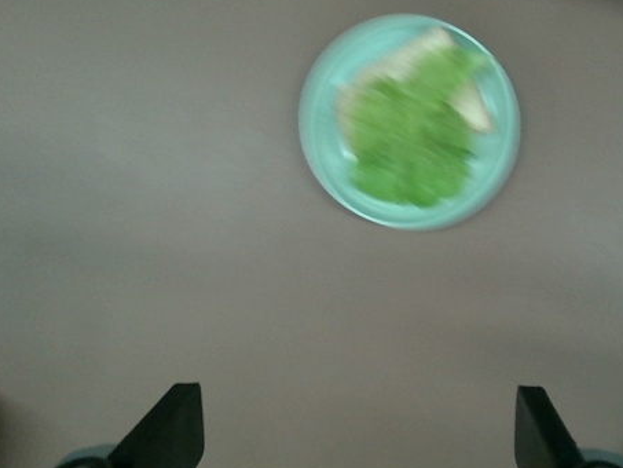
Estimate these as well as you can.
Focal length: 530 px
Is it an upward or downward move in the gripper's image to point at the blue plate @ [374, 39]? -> Up.
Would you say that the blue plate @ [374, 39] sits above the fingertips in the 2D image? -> Yes.
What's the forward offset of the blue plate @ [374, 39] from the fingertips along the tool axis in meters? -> 0.362 m.
